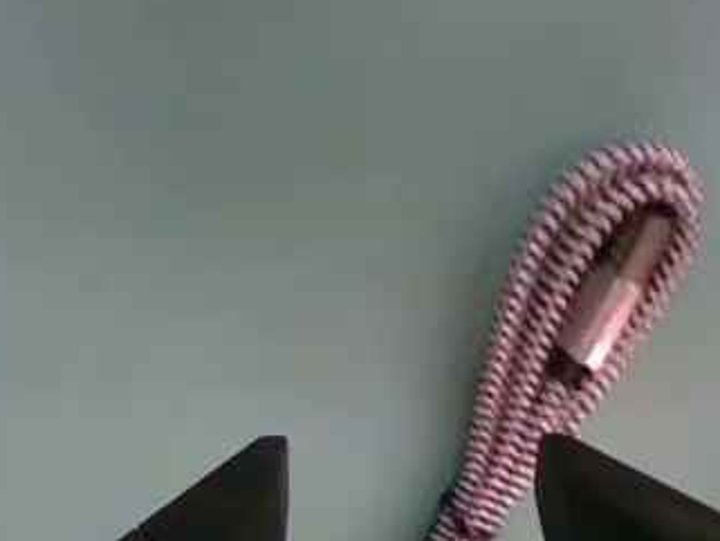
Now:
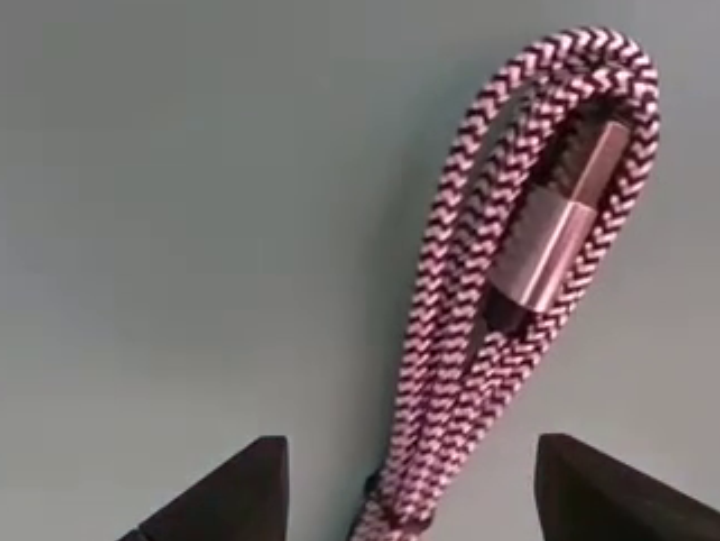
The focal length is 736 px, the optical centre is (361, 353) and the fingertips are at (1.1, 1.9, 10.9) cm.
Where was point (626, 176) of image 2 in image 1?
[669, 260]
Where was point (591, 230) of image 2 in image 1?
[638, 302]
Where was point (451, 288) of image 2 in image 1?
[522, 346]
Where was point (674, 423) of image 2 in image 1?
out of view
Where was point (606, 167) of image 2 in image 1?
[652, 253]
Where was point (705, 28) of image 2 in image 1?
out of view
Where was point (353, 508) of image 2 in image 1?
[428, 519]
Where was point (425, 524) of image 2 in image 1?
[490, 536]
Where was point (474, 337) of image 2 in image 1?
[539, 386]
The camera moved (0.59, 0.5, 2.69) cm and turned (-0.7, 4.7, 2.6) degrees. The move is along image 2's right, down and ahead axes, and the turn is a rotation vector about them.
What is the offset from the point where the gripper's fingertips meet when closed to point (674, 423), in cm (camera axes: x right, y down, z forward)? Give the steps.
Same point in image 1: out of view, so can't triangulate
Depth ≈ 15.9 cm
Right of the camera = (x - centre x) * depth / focal length = (674 - 361) * 15.9 / 736 = 6.8 cm
Down from the camera = (y - centre y) * depth / focal length = (423 - 353) * 15.9 / 736 = 1.5 cm
From the fingertips = (right, down, depth) - fingertips = (6.8, 1.5, 15.9) - (1.1, 1.9, 10.9) = (5.7, -0.4, 5.0) cm
Would closing now pinch that exact spot? no
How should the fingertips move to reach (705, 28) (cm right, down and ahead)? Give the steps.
Same point in image 1: out of view, so can't triangulate
Depth ≈ 12.3 cm
Right of the camera = (x - centre x) * depth / focal length = (705 - 361) * 12.3 / 736 = 5.7 cm
Down from the camera = (y - centre y) * depth / focal length = (28 - 353) * 12.3 / 736 = -5.4 cm
From the fingertips = (right, down, depth) - fingertips = (5.7, -5.4, 12.3) - (1.1, 1.9, 10.9) = (4.6, -7.3, 1.4) cm
Would closing now pinch that exact spot? no
